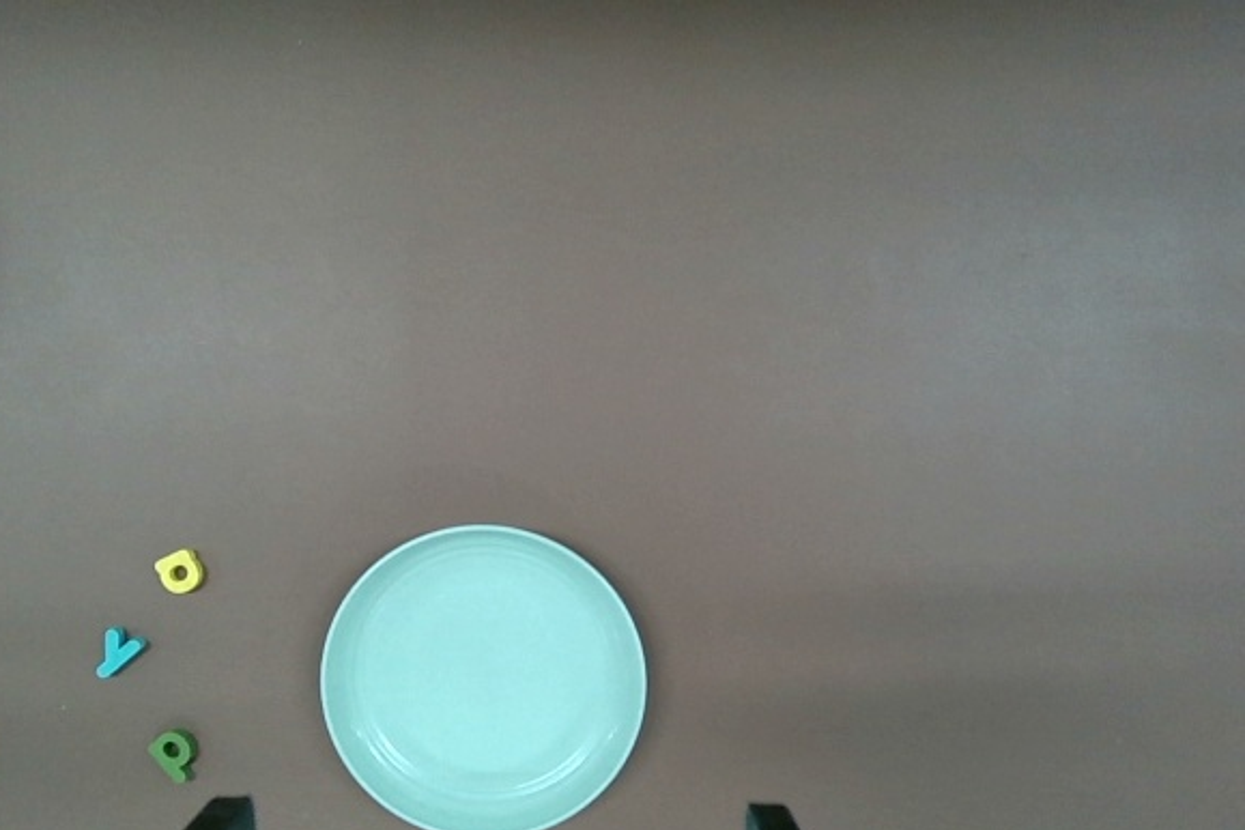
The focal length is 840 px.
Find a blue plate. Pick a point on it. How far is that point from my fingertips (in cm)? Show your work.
Where the fingertips would meet: pixel (507, 822), depth ≈ 16.4 cm
Blue plate: pixel (482, 654), depth ≈ 52.6 cm
Forward = object depth - fingertip depth = 52.6 - 16.4 = 36.2 cm
Right of the fingertips ≈ -3.9 cm
Down from the fingertips ≈ 2.6 cm
Total distance = √(forward² + right² + down²) = √(36.2² + (-3.9)² + 2.6²) = 36.5 cm
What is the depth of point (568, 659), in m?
0.53
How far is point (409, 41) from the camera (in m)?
0.49
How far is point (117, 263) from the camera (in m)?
0.51
